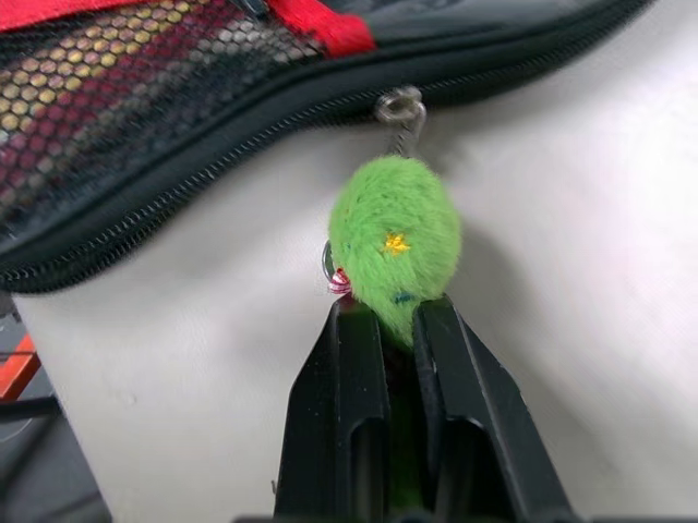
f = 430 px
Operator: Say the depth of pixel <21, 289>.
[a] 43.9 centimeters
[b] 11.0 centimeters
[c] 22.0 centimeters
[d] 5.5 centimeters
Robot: [b] 11.0 centimeters
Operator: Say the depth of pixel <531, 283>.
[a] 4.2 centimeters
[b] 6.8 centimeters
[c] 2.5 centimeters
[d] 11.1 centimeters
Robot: [d] 11.1 centimeters
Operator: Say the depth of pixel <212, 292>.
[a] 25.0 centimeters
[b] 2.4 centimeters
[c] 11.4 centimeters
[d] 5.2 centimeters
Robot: [c] 11.4 centimeters
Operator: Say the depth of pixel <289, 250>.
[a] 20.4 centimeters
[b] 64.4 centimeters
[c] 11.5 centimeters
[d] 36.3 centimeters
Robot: [c] 11.5 centimeters
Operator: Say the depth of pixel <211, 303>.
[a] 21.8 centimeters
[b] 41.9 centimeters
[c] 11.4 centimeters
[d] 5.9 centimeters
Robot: [c] 11.4 centimeters
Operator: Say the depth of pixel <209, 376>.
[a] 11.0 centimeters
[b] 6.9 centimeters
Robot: [a] 11.0 centimeters
